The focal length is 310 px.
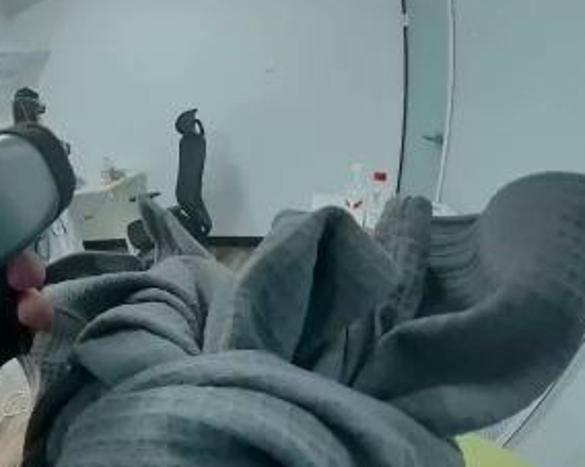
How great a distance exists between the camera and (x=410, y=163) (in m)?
2.20

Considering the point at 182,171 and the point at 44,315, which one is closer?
the point at 44,315

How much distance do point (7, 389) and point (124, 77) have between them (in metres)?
2.48

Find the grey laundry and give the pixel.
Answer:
(213, 439)

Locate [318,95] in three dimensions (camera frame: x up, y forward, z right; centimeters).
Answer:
(97.3, 237.9, 20.8)

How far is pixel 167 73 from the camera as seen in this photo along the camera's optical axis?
7.640ft

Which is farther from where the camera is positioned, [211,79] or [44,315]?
[211,79]

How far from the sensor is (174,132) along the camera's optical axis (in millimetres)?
2487

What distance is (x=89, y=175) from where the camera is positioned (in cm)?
252.5

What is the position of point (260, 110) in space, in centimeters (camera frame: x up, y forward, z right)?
(91.1, 242.4, -19.8)

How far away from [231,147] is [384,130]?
1104mm

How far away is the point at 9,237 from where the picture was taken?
4.9 centimetres

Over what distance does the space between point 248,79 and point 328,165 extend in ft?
2.76

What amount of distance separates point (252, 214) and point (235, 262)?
0.43 m

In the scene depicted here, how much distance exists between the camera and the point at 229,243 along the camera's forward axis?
2.80m

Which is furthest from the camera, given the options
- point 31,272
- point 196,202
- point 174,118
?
point 174,118

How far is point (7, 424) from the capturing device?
940 millimetres

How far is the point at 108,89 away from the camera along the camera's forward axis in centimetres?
235.4
